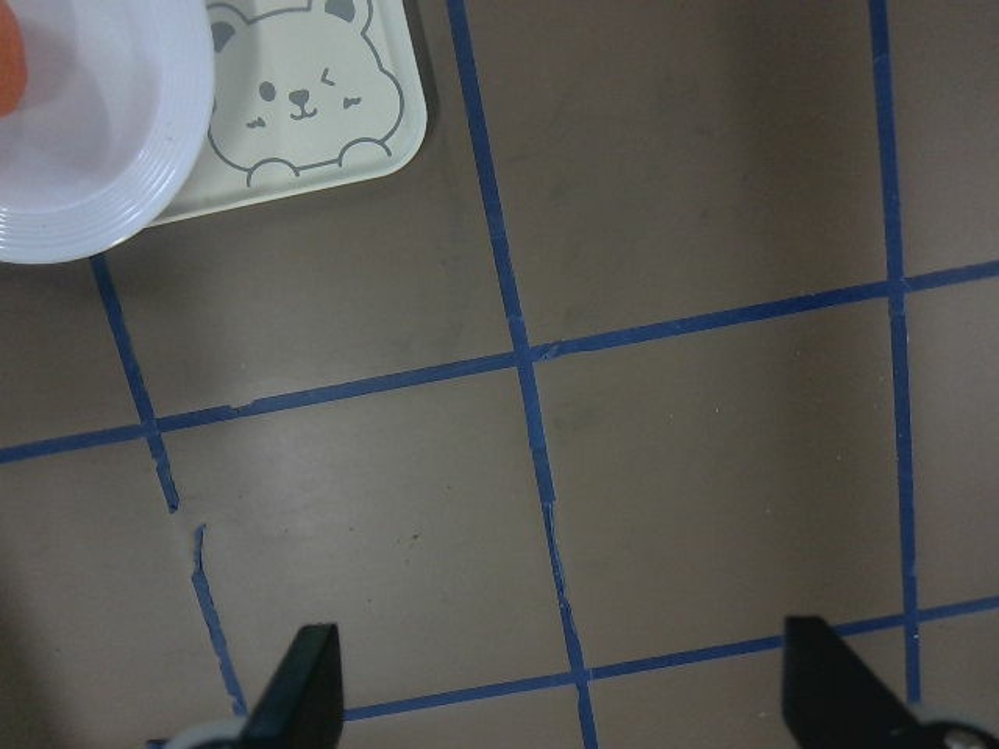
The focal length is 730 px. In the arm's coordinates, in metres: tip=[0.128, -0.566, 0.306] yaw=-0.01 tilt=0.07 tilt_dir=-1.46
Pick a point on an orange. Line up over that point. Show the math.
Orange: pixel (11, 46)
Where the gripper would land: (518, 377)
Gap right in the picture ≈ -0.276 m
Gap up in the picture ≈ 0.201 m
Picture right, in the arm's axes = (cos(yaw), sin(yaw)) = (cos(-0.01), sin(-0.01)) = (1.000, -0.010)
Picture up, in the arm's axes = (-sin(yaw), cos(yaw)) = (0.010, 1.000)
Move = gap right × picture right + gap up × picture up = -0.276 × (1.000, -0.010) + 0.201 × (0.010, 1.000) = (-0.274, 0.204) m
Goal = tip + move = (0.128, -0.566) + (-0.274, 0.204) = (-0.146, -0.362) m
Distance to move = √((-0.274)² + 0.204²) = 0.342 m
Lined up already (within 0.02 m)? 0.342 ≥ 0.02, so no
